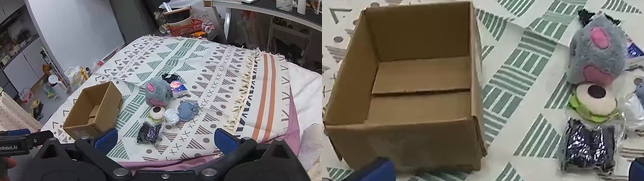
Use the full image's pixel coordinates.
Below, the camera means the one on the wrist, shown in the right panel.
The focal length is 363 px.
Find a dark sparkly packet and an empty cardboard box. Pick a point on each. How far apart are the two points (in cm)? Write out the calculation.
Dark sparkly packet: at (588, 146), depth ≈ 39.7 cm
Empty cardboard box: at (408, 86), depth ≈ 47.3 cm
Difference in the image plane ≈ 23.5 cm
Depth difference = 47.3 - 39.7 = 7.6 cm
Straight-line distance = √(difference in the image plane² + depth difference²) = √(23.5² + 7.6²) = 24.7 cm
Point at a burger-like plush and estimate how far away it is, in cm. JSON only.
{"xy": [593, 103], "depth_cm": 44.3}
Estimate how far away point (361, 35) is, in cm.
44.2
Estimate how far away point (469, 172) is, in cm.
39.1
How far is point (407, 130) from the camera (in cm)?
32.2
